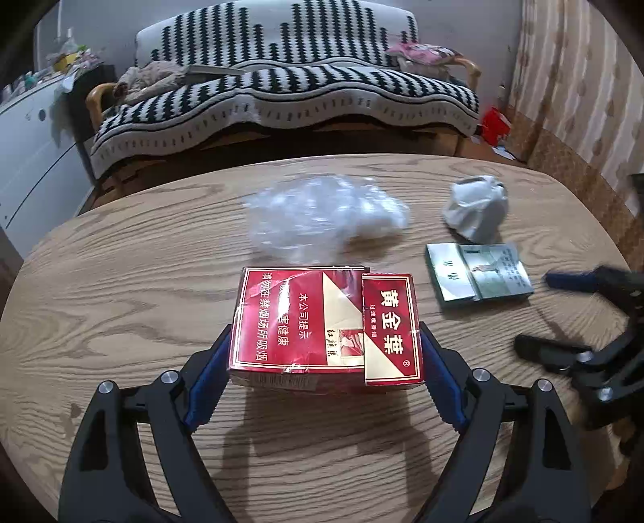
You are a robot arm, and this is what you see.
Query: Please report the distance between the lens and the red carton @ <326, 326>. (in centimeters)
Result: ~9.7 cm
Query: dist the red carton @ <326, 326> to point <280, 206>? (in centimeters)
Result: ~10.8 cm
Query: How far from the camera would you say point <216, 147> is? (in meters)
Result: ~0.831 m
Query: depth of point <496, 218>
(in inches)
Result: ~7.5 in
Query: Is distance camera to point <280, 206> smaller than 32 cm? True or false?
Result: true
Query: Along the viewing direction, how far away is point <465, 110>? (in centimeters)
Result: ~80.2 cm
